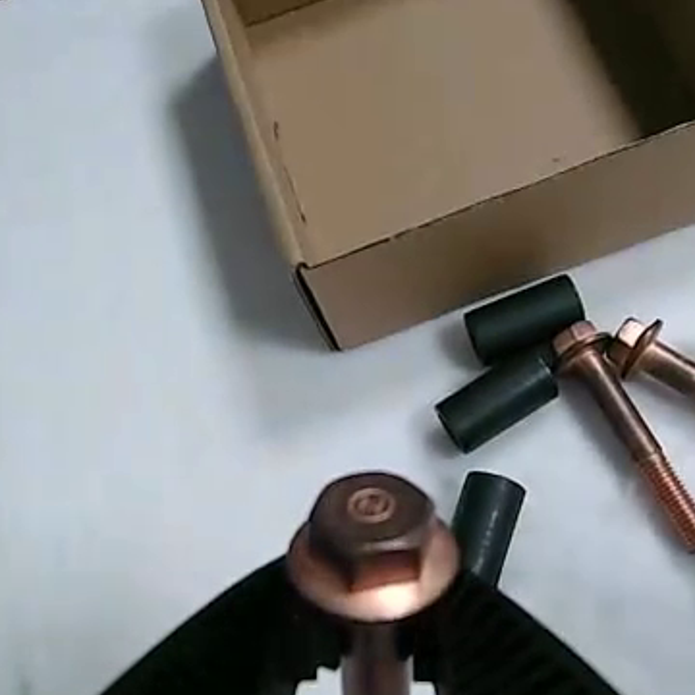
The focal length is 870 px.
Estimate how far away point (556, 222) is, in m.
0.262
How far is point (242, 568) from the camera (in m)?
0.263
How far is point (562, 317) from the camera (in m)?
0.265
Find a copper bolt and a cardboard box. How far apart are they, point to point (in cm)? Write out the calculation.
Copper bolt: at (578, 346), depth ≈ 25.9 cm
Cardboard box: at (462, 139), depth ≈ 32.1 cm
Offset across the image ≈ 8.8 cm
Depth offset = 32.1 - 25.9 = 6.2 cm
Total distance = √(offset across the image² + depth offset²) = √(8.8² + 6.2²) = 10.8 cm
